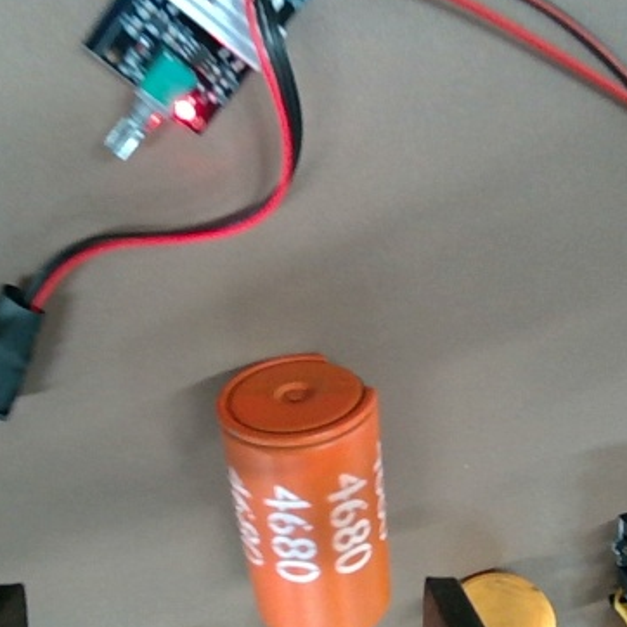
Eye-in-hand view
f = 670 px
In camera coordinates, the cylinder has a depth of 18.0 centimeters.
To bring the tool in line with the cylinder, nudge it right.
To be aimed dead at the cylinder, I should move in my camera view up.
